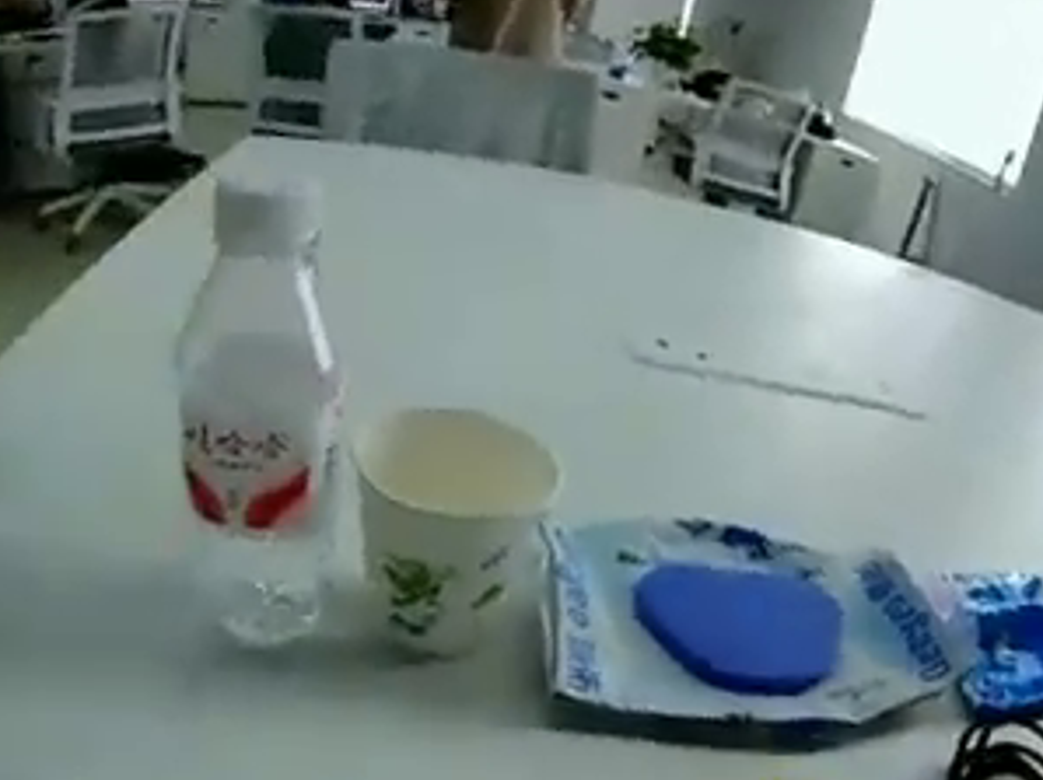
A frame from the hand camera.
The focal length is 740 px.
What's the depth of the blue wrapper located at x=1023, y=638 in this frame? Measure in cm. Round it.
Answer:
Approximately 35 centimetres.
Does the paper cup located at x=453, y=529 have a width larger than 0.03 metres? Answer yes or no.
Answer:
Yes.
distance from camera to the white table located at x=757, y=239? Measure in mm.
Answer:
Approximately 961 millimetres.
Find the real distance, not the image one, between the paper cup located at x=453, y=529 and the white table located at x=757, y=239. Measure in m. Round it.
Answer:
Approximately 0.89 metres.
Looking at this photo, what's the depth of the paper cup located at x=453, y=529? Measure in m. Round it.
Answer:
Approximately 0.25 metres.
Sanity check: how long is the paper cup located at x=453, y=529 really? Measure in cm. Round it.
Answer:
Approximately 9 centimetres.
